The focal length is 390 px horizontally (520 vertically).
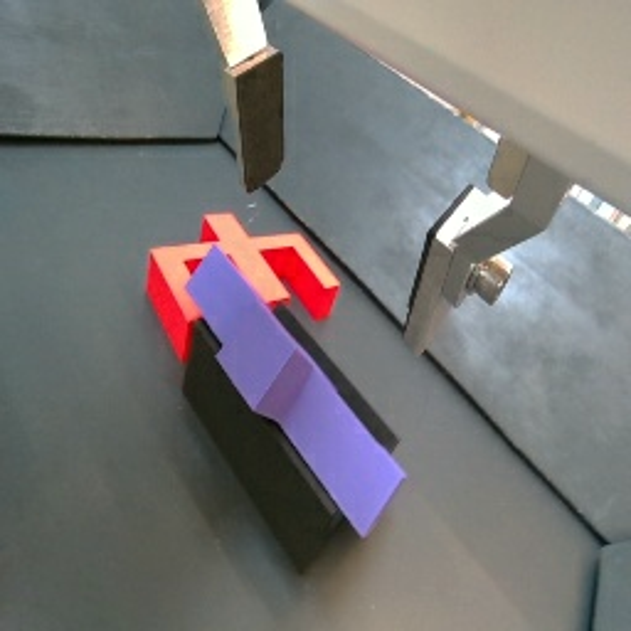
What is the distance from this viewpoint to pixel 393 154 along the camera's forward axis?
47.0 cm

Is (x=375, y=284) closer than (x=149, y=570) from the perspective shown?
No

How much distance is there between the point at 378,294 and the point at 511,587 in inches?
9.28

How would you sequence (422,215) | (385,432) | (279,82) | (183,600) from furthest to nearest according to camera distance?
(422,215), (385,432), (183,600), (279,82)

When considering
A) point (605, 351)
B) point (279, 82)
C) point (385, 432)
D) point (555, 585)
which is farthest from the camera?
point (605, 351)

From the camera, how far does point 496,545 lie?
0.930 feet

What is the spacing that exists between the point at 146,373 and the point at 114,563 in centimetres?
9.9

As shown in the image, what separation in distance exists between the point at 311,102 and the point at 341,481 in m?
0.430

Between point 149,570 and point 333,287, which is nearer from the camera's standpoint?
point 149,570

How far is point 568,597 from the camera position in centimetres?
27.8

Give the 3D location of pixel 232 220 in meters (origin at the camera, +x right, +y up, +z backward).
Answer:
(-0.071, 0.069, -0.366)

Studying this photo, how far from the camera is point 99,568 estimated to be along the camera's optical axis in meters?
0.185

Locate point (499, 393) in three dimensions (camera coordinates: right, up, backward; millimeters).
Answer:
(185, -54, -371)

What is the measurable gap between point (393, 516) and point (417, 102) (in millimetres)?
382

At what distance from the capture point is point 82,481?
20.6 centimetres

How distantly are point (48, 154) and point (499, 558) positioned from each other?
1.579 feet

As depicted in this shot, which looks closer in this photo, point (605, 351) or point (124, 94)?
point (605, 351)

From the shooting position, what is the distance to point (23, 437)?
8.21 inches

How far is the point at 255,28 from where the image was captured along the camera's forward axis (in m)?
0.136

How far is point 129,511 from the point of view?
20.5 centimetres

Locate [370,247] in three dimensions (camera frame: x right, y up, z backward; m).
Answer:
(0.072, 0.061, -0.443)

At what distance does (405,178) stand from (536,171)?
1.286 feet

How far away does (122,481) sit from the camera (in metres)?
0.214
